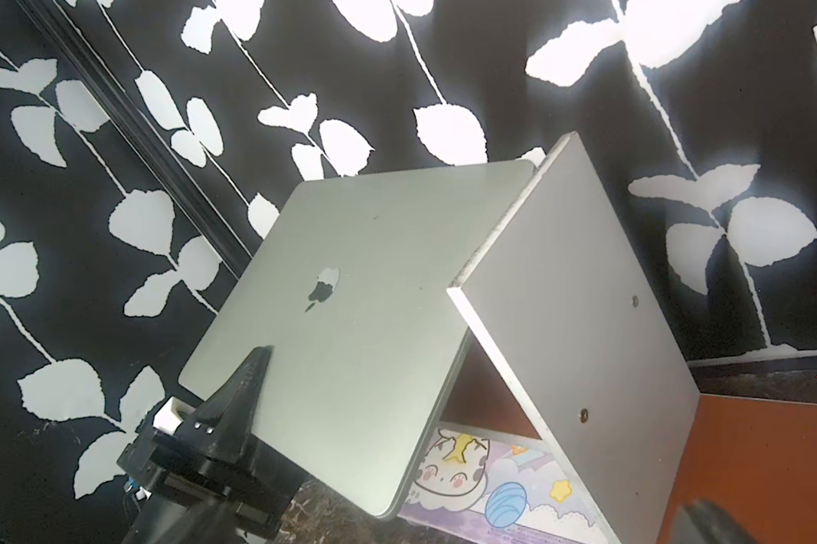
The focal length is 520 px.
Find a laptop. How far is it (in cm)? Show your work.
Position in the image: (338, 297)
Edges: (284, 454), (407, 171)
Span in the image = sqrt((407 - 284)**2 + (454 - 171)**2) = 309 px
Real span ~ 20.2 cm
Depth = focal length * real span / span in the image = 520 * 20.2 / 309 = 34.0 cm
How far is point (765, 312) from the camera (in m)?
0.553
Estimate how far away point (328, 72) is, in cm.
61.0
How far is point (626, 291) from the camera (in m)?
0.360
